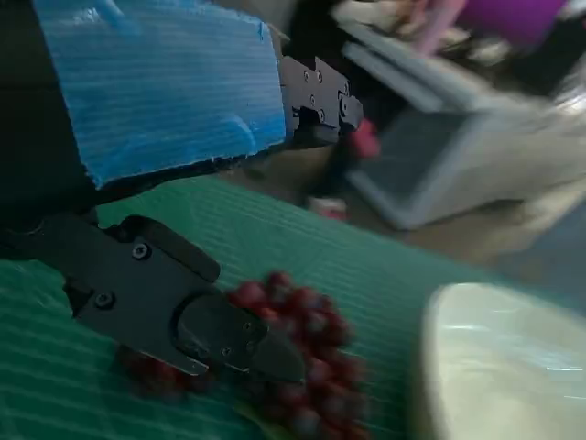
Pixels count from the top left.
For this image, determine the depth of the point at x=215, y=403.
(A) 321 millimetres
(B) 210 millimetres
B
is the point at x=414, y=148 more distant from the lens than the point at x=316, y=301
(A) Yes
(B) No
A
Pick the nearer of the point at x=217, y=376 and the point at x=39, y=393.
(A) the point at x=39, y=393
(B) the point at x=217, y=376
A
